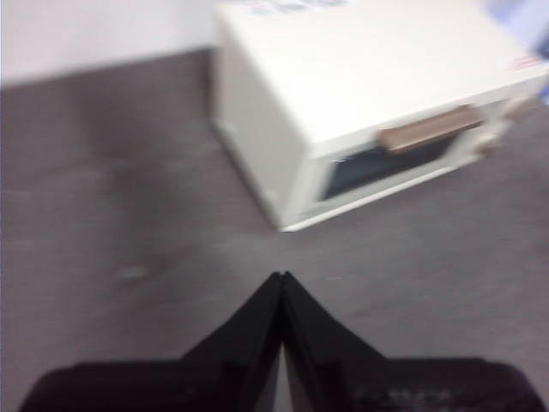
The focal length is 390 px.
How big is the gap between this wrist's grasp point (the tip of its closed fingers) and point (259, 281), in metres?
0.37

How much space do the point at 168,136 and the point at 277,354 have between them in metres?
0.52

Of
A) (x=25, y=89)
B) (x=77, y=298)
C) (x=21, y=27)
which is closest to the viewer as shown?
(x=77, y=298)

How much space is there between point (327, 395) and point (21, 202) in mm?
541

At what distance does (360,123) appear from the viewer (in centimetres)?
37.8

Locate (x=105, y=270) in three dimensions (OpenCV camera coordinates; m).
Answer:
(-0.207, 0.076, 0.461)

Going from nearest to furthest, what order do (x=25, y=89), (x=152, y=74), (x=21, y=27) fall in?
(x=21, y=27) < (x=25, y=89) < (x=152, y=74)

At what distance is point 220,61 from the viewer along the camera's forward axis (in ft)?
1.51

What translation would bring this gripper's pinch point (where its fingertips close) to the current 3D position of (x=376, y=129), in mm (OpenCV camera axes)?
(95, -108, 268)

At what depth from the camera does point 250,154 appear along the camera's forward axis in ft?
1.59

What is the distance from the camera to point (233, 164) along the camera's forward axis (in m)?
0.58

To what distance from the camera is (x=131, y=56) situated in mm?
650

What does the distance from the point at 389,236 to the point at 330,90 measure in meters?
0.25

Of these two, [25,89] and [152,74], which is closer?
[25,89]

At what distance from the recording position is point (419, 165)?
0.54 meters

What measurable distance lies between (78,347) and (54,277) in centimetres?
8.8

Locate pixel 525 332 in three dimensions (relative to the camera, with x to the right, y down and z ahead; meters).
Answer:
(0.320, 0.165, 0.511)

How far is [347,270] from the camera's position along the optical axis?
1.693 ft

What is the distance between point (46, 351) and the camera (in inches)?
16.01

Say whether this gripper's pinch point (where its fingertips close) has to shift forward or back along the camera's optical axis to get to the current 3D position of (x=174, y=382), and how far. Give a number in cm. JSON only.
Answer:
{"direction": "back", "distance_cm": 7.0}

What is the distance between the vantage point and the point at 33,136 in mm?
543

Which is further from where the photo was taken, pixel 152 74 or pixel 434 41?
pixel 152 74

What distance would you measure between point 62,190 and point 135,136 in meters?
0.13

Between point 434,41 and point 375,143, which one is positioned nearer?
point 375,143

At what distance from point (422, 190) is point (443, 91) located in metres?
0.22

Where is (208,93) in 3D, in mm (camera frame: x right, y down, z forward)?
(-120, -189, 649)

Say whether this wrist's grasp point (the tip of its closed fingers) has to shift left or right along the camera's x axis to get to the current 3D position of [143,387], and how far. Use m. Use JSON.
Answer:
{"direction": "left", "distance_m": 0.020}
